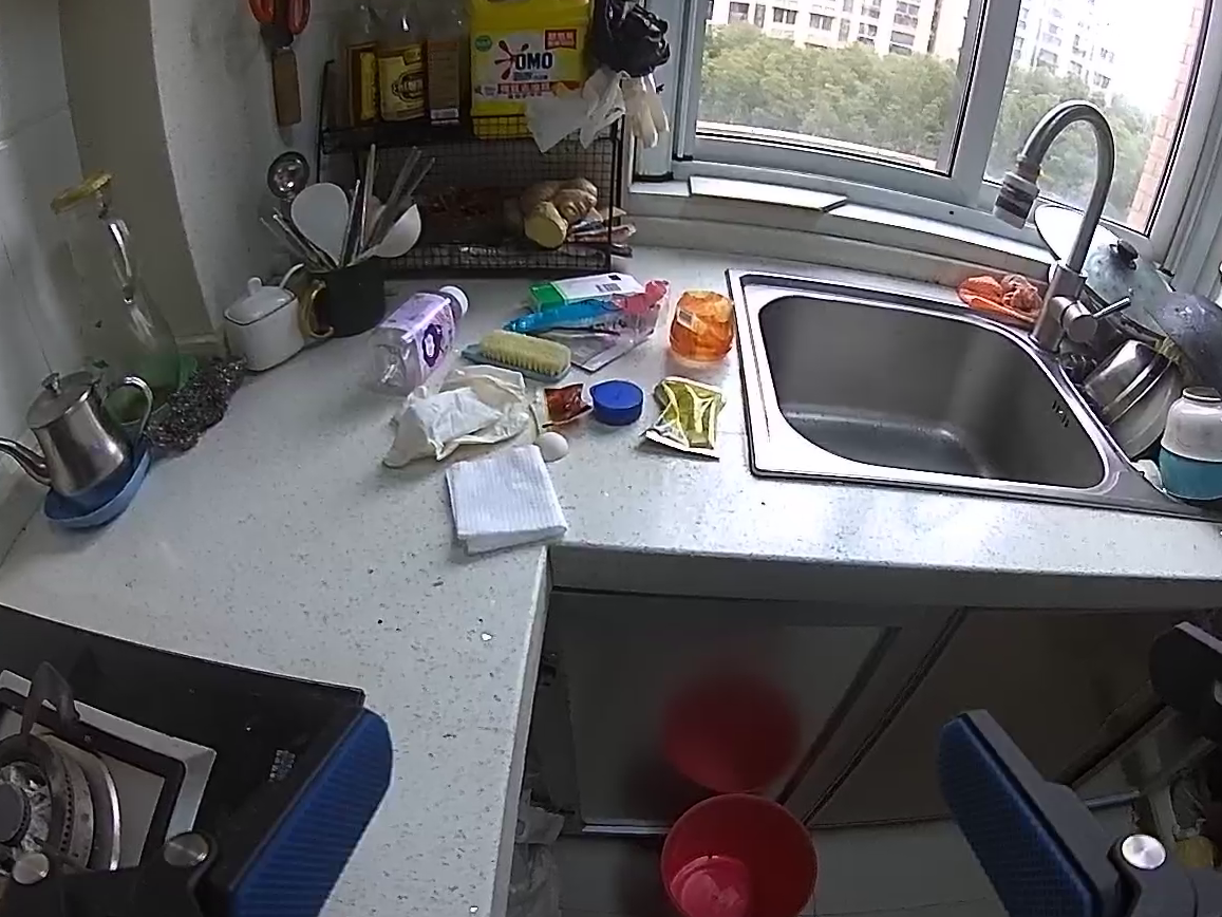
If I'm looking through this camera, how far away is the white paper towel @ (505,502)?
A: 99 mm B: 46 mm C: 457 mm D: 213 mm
C
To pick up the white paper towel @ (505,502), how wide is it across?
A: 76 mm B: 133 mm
A
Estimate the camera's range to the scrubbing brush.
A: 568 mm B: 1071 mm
A
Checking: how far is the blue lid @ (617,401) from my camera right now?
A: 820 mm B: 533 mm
B
